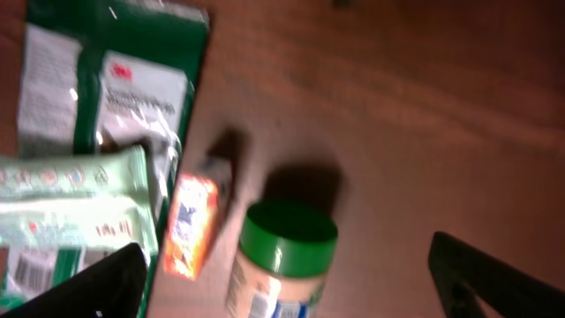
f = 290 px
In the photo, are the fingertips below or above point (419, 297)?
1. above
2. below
1
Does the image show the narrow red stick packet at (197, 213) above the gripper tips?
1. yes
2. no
1
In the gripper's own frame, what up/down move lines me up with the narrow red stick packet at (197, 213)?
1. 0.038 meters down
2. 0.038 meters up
1
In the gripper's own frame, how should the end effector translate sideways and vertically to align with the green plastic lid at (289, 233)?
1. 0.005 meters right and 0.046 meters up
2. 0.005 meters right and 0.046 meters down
2
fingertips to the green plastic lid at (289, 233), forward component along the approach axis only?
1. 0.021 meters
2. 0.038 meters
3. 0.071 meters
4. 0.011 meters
3
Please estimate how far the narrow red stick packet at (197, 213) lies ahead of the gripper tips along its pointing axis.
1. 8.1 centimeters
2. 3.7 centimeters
1
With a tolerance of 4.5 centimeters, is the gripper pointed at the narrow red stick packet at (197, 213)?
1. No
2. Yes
1
